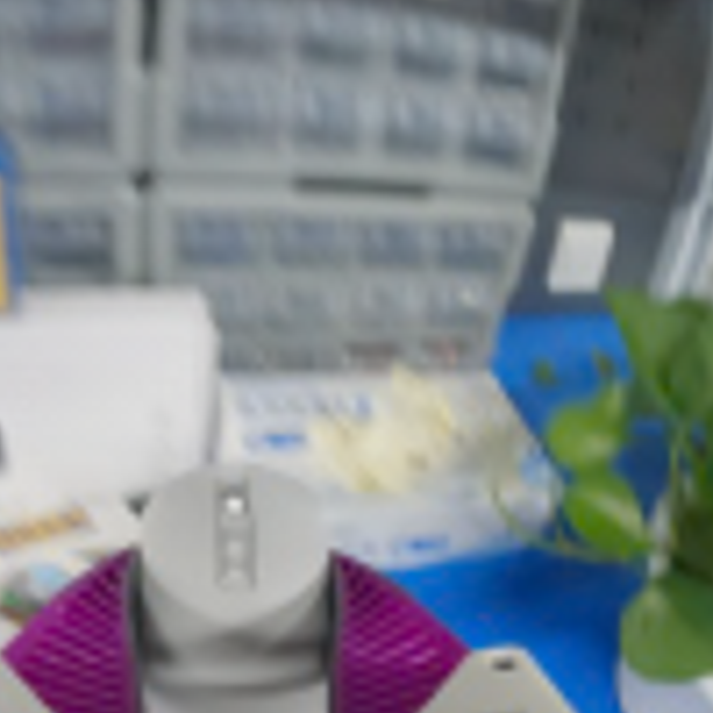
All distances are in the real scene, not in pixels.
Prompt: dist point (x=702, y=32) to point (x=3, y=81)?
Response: 72.7 cm.

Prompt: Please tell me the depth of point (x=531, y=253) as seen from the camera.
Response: 67.1 cm.

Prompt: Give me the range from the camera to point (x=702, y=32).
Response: 57.8 cm.

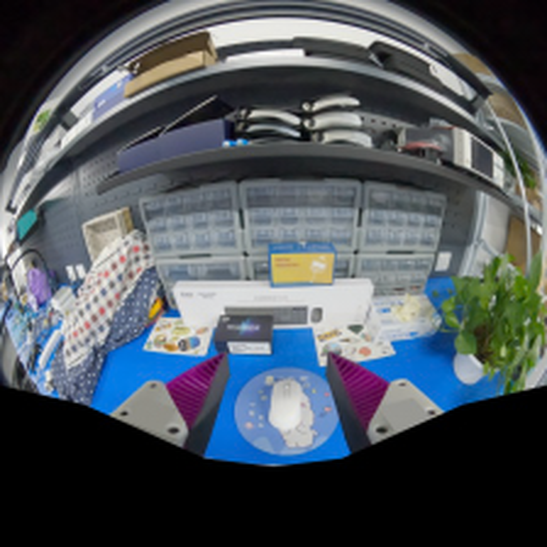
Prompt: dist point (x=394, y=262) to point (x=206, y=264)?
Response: 52.6 cm.

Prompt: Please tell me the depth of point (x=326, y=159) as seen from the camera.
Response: 54.9 cm.

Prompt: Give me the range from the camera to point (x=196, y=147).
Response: 33.6 cm.

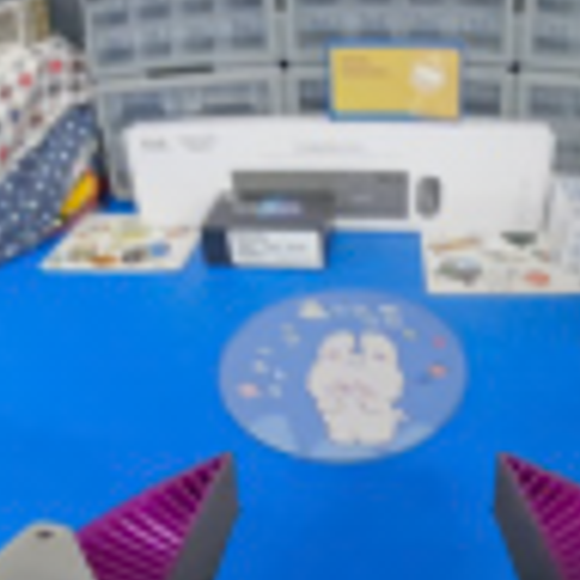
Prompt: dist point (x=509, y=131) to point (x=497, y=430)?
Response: 34.6 cm.

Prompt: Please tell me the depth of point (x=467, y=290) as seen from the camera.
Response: 54.1 cm.

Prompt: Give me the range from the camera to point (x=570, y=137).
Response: 59.8 cm.

